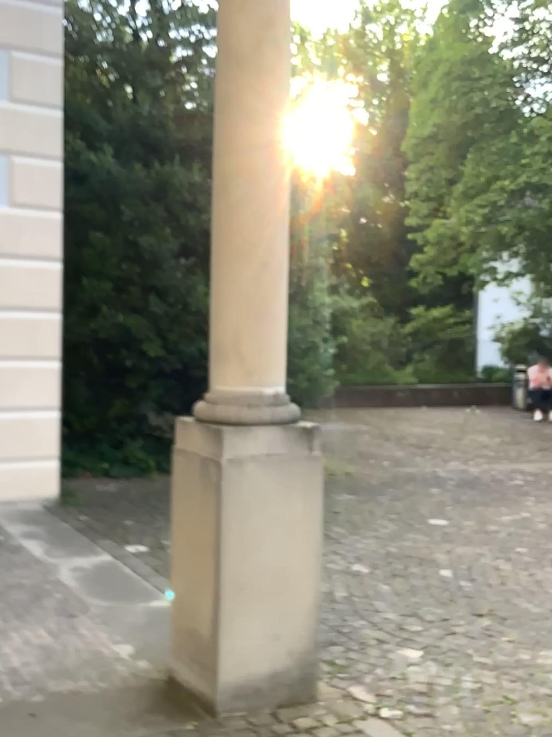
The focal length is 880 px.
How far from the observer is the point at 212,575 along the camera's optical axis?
117 inches

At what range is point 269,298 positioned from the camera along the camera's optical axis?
307 centimetres

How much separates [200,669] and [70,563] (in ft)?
5.66

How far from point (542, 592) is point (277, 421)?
99.1 inches

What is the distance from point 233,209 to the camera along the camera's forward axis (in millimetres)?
3019

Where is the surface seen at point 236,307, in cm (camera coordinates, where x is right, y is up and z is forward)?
(-14, 21, 304)

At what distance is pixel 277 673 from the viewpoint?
3.12 meters

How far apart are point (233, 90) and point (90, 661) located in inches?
85.1

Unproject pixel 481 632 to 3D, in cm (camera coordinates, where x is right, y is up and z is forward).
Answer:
(95, -122, 410)

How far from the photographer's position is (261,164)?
301 cm

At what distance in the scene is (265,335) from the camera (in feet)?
10.1

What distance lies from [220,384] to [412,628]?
1705mm

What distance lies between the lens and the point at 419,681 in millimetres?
3423

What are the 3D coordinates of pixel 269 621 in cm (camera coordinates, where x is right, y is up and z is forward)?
(-2, -88, 308)

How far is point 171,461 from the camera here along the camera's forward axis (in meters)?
3.14

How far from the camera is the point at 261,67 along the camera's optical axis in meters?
3.00
